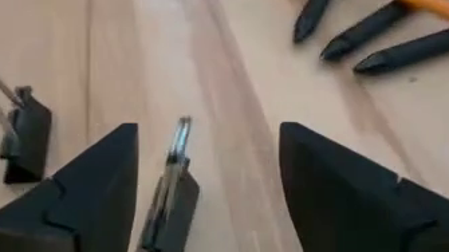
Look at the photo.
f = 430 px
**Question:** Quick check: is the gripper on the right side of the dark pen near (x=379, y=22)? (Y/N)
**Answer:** N

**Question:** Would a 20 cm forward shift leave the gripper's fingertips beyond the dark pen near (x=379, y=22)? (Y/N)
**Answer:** Y

